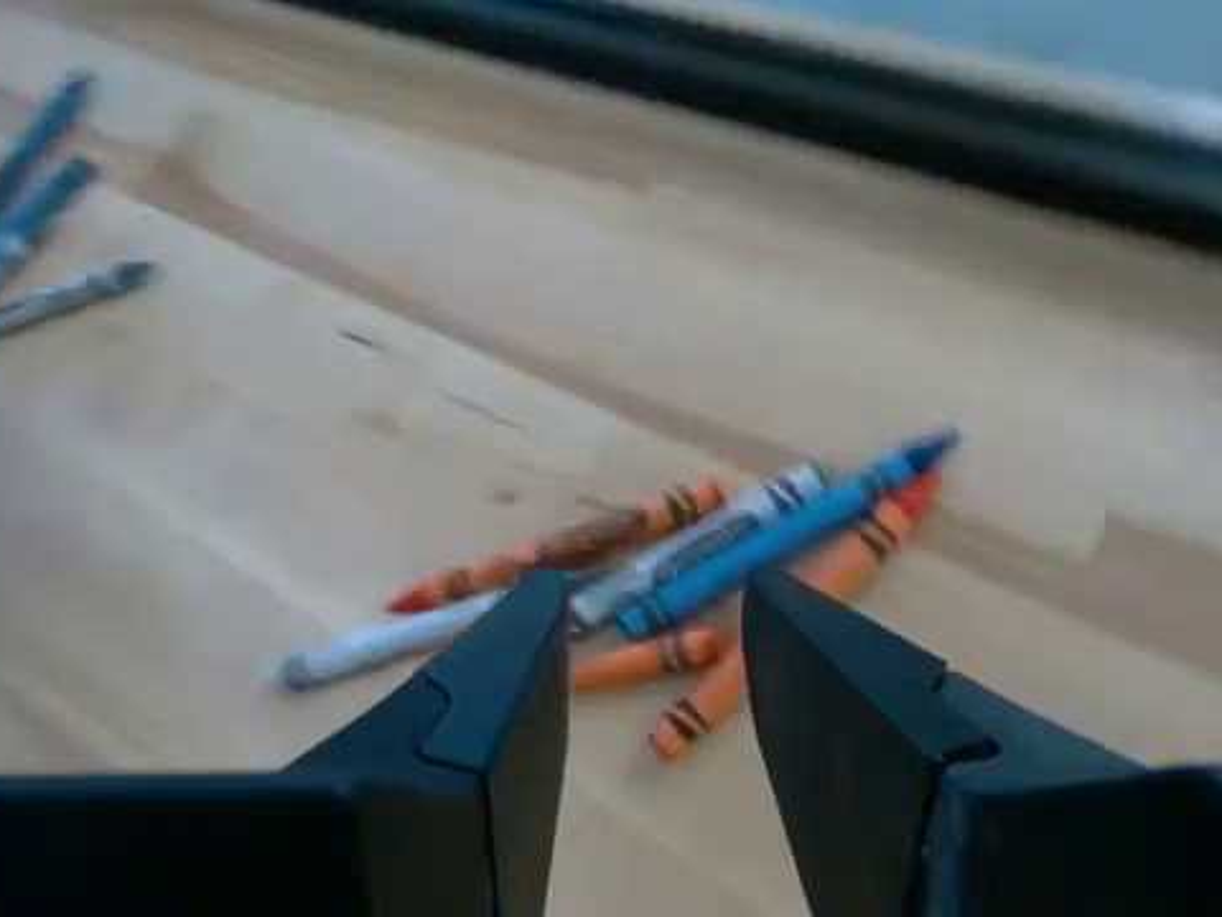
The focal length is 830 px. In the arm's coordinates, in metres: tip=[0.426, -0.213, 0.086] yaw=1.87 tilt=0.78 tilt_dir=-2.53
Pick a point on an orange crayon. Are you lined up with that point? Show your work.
Orange crayon: pixel (622, 531)
Spot straight below the gripper: (754, 678)
Error right in the picture ≈ -0.030 m
Error up in the picture ≈ 0.036 m
Picture right, in the arm's axes = (cos(yaw), sin(yaw)) = (cos(1.87), sin(1.87)) = (-0.295, 0.956)
Picture up, in the arm's axes = (-sin(yaw), cos(yaw)) = (-0.956, -0.295)
Move = error right × picture right + error up × picture up = -0.030 × (-0.295, 0.956) + 0.036 × (-0.956, -0.295) = (-0.026, -0.039) m
New position = tip + move = (0.426, -0.213) + (-0.026, -0.039) = (0.400, -0.252) m
Length of the move = √((-0.026)² + (-0.039)²) = 0.047 m
Lined up (within 0.02 m)? 0.047 ≥ 0.02, so no
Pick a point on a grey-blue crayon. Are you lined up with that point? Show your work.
Grey-blue crayon: pixel (62, 110)
Spot straight below the gripper: (754, 678)
Error right in the picture ≈ -0.251 m
Error up in the picture ≈ 0.223 m
Picture right, in the arm's axes = (cos(yaw), sin(yaw)) = (cos(1.87), sin(1.87)) = (-0.295, 0.956)
Picture up, in the arm's axes = (-sin(yaw), cos(yaw)) = (-0.956, -0.295)
Move = error right × picture right + error up × picture up = -0.251 × (-0.295, 0.956) + 0.223 × (-0.956, -0.295) = (-0.139, -0.306) m
New position = tip + move = (0.426, -0.213) + (-0.139, -0.306) = (0.287, -0.519) m
Length of the move = √((-0.139)² + (-0.306)²) = 0.336 m
Lined up (within 0.02 m)? 0.336 ≥ 0.02, so no
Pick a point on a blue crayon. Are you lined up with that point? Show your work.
Blue crayon: pixel (686, 594)
Spot straight below the gripper: (754, 678)
Error right in the picture ≈ -0.014 m
Error up in the picture ≈ 0.019 m
Picture right, in the arm's axes = (cos(yaw), sin(yaw)) = (cos(1.87), sin(1.87)) = (-0.295, 0.956)
Picture up, in the arm's axes = (-sin(yaw), cos(yaw)) = (-0.956, -0.295)
Move = error right × picture right + error up × picture up = -0.014 × (-0.295, 0.956) + 0.019 × (-0.956, -0.295) = (-0.014, -0.019) m
New position = tip + move = (0.426, -0.213) + (-0.014, -0.019) = (0.412, -0.232) m
Length of the move = √((-0.014)² + (-0.019)²) = 0.024 m
Lined up (within 0.02 m)? 0.024 ≥ 0.02, so no
